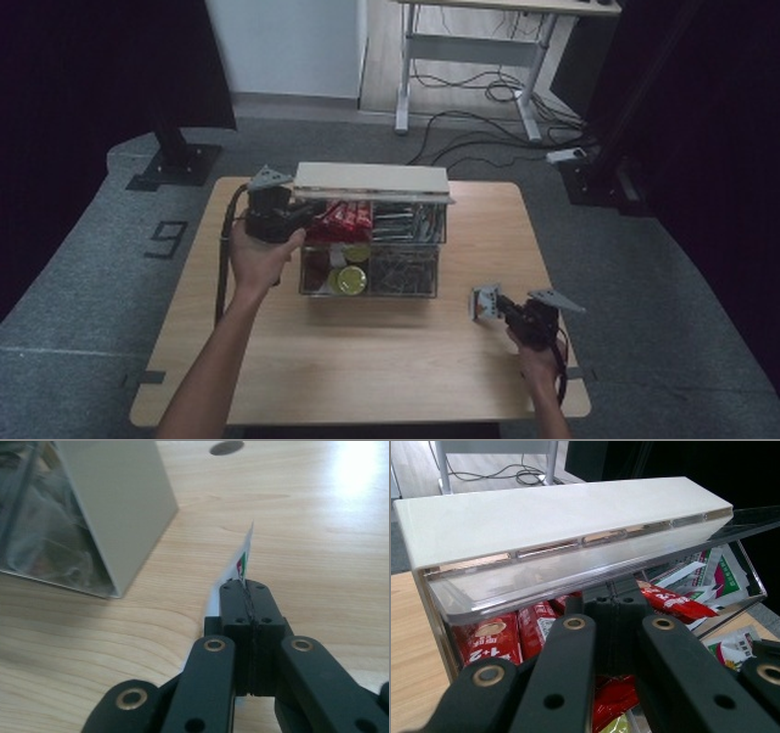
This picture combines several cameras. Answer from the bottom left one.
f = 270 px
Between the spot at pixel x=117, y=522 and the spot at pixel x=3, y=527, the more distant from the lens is the spot at pixel x=117, y=522.
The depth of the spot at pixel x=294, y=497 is 24.9 centimeters.
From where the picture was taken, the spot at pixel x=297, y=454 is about 30.2 centimeters away.
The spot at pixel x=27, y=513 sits 15.6 centimeters from the camera.
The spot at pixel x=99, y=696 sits 17.1 centimeters from the camera.
